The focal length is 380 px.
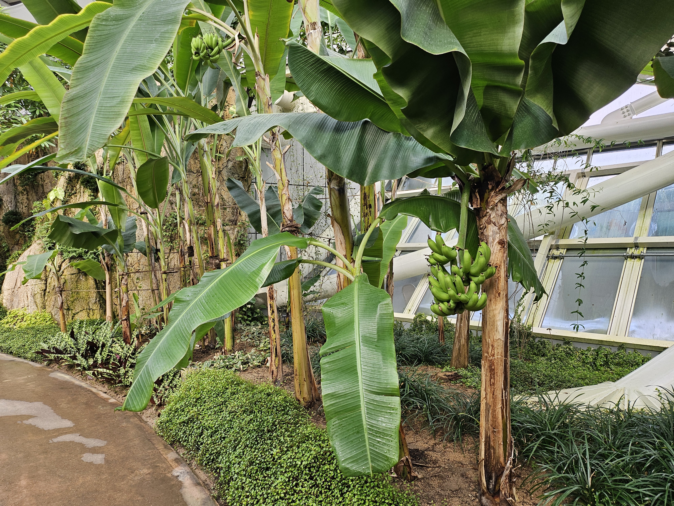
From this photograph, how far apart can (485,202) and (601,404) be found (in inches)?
93.5

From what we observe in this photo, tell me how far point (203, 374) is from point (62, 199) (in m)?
6.77

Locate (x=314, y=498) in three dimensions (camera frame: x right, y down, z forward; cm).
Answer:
(-13, 142, 219)

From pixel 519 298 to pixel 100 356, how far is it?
6.82m

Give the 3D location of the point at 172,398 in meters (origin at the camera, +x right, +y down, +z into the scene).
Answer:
(-1.67, 1.48, 3.85)

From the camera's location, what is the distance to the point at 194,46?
3.22 m

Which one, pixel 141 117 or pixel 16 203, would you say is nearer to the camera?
pixel 141 117

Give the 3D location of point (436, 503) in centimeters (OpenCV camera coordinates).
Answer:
(56, 142, 215)

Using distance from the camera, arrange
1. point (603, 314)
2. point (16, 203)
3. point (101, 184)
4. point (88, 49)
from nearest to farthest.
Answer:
point (88, 49), point (101, 184), point (603, 314), point (16, 203)

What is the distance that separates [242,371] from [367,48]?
4087 millimetres

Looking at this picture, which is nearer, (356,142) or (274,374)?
(356,142)

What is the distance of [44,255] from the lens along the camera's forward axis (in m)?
6.06

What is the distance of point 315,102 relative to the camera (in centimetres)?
177

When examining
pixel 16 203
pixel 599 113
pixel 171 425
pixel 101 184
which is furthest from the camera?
pixel 16 203

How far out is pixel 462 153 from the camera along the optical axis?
1.69 metres

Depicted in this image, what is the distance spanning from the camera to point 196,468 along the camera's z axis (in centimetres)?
303

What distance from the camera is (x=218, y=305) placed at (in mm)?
1938

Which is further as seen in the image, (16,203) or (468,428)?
(16,203)

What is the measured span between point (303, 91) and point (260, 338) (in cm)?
466

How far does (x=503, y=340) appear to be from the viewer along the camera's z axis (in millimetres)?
1885

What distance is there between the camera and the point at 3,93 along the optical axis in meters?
7.10

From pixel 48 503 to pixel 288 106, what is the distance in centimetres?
514

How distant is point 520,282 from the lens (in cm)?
259
